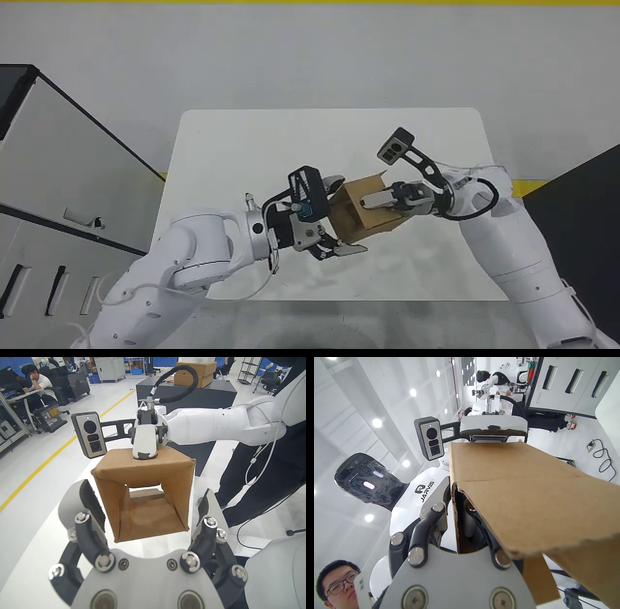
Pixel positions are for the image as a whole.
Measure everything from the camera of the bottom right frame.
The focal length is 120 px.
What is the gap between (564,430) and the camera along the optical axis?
1984 millimetres

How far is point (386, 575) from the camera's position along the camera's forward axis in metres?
0.290

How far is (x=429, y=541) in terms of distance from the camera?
0.230 feet

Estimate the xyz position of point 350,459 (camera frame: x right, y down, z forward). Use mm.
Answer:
(-401, -75, 401)

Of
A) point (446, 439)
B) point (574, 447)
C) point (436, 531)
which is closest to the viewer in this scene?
point (436, 531)

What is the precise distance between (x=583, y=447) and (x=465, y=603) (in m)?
2.241

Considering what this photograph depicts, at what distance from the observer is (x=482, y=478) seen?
9.3cm

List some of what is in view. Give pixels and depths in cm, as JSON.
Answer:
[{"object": "carton", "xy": [517, 491], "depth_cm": 8.1}]

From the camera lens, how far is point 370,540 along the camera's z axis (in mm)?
3508

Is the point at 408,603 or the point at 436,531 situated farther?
the point at 436,531

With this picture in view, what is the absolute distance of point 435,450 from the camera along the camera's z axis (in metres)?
0.204

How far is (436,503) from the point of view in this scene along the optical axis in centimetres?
8.8

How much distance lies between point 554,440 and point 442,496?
119.36 inches

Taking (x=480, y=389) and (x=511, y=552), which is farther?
(x=480, y=389)

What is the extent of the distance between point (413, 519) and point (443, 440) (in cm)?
23.6

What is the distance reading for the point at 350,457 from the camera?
40.3cm

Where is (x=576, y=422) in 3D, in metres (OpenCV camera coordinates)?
(1.829, -0.909, 1.656)

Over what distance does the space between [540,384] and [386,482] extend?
0.967 metres
